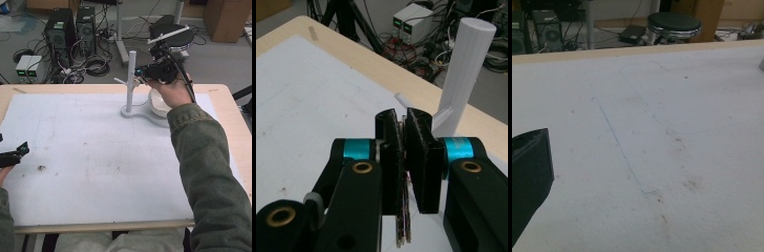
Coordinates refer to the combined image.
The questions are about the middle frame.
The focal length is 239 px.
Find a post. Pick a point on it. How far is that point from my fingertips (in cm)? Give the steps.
Where the fingertips would meet: pixel (395, 134), depth ~ 11.2 cm
Post: pixel (466, 66), depth ~ 15.1 cm
Ahead = object depth - fingertip depth = 15.1 - 11.2 = 3.9 cm
Right of the fingertips ~ 4.9 cm
Down from the fingertips ~ -4.1 cm
Distance = sqrt(ahead**2 + right**2 + down**2) = sqrt(3.9**2 + 4.9**2 + (-4.1)**2) = 7.5 cm
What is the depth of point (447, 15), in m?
1.544
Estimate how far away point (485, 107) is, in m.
1.256
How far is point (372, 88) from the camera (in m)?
0.459
